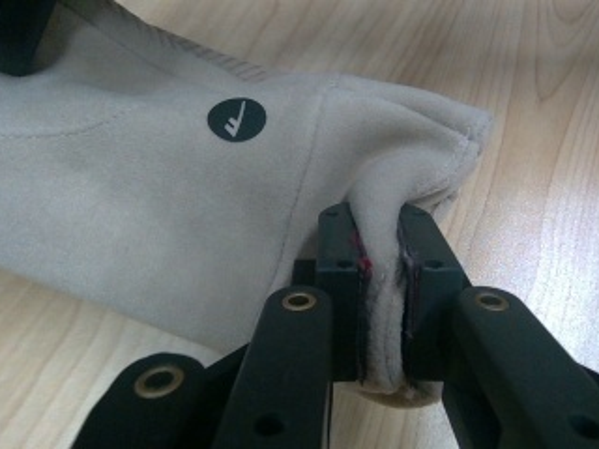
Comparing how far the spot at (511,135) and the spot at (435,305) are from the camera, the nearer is the spot at (435,305).
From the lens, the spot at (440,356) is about 77 millimetres away.
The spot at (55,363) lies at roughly 145 millimetres from the camera.
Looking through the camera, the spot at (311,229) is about 111 millimetres away.
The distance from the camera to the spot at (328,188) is 117 millimetres.
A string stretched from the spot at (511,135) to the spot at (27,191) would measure 164 millimetres.
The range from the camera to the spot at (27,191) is 120 millimetres.
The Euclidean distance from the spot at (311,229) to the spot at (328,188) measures 14 millimetres.
